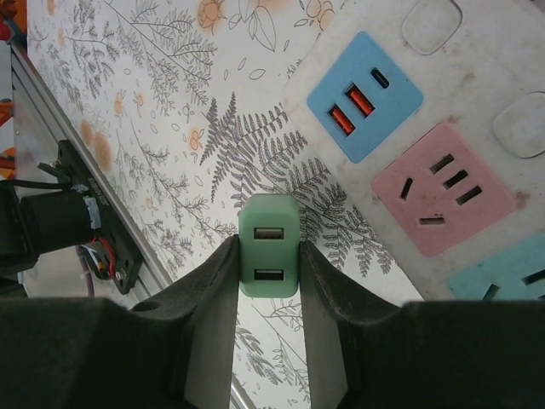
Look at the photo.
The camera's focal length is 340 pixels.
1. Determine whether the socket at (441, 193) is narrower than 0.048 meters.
Yep.
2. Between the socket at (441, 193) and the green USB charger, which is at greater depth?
The green USB charger.
